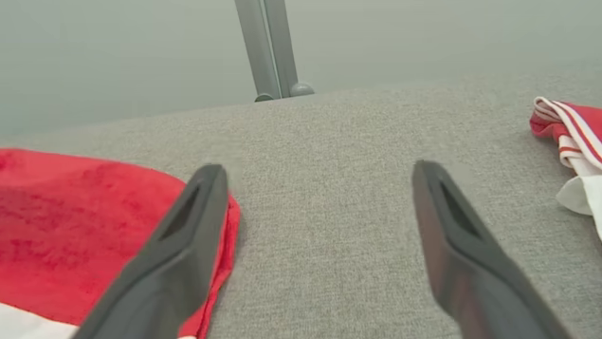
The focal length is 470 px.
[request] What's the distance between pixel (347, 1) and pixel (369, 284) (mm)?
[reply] Around 554 mm.
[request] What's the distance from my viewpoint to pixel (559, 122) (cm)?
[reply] Around 29.6 cm.
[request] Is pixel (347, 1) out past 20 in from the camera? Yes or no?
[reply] Yes.
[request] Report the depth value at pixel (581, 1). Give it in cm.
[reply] Around 68.3 cm.
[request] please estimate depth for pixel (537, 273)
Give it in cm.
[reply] Around 23.2 cm.
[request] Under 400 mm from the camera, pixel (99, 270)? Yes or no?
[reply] Yes.
